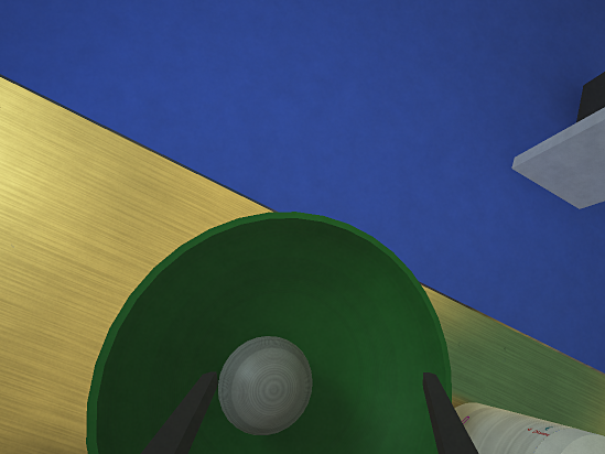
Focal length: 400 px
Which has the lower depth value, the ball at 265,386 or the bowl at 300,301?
The ball.
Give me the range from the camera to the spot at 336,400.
Roughly 19.8 centimeters.
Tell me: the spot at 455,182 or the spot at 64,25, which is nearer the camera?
The spot at 64,25.
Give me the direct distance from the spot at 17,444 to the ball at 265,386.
Roughly 10.3 centimeters.
